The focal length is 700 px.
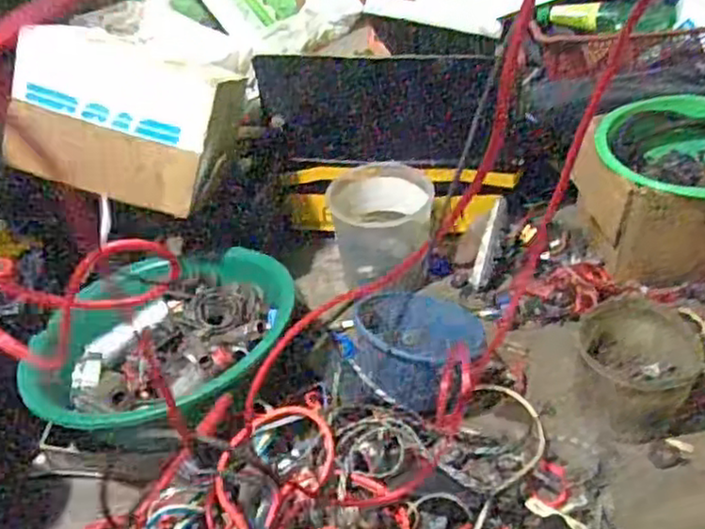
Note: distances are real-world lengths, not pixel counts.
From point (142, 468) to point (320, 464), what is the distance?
21.4cm

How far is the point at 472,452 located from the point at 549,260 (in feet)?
1.274

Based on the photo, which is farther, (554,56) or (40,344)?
(554,56)

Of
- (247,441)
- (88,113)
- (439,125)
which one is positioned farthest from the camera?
(439,125)

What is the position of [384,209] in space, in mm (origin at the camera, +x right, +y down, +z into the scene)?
(53, -91, 1171)

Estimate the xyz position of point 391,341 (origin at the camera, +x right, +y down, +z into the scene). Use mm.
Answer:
(54, 108, 986)

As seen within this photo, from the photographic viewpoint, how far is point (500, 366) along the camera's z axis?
3.222ft

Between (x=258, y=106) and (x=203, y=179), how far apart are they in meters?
0.221

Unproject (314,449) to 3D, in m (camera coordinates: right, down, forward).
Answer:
(-0.044, 0.217, 0.829)

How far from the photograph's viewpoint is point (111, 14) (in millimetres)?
1265

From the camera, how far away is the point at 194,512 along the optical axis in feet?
2.708

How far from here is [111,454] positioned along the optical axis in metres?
0.860

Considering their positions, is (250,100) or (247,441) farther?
(250,100)

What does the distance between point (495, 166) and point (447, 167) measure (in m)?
0.078

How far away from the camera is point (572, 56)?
114.9 centimetres

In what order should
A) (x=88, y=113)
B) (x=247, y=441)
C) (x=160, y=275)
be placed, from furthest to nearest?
(x=160, y=275)
(x=88, y=113)
(x=247, y=441)

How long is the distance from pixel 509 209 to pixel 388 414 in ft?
1.382

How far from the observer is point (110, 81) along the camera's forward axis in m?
0.916

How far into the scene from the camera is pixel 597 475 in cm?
86.6

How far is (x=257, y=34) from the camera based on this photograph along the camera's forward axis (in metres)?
1.228

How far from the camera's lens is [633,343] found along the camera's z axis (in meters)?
0.935

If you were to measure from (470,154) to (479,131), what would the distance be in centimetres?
4.0

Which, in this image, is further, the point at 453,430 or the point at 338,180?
the point at 338,180
